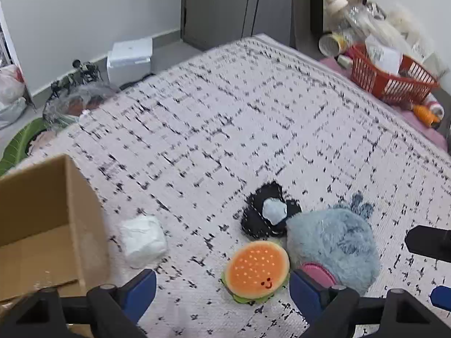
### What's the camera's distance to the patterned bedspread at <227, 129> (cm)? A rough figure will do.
Maybe 34cm.

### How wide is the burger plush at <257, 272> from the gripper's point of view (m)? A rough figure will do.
About 0.06m.

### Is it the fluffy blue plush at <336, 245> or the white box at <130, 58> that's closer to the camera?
The fluffy blue plush sits closer.

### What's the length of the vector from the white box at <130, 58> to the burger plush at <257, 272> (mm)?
My estimate is 1103mm.

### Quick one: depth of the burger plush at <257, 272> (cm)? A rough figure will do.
Estimated at 22cm.

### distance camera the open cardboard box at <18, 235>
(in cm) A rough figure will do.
About 23cm from the camera.

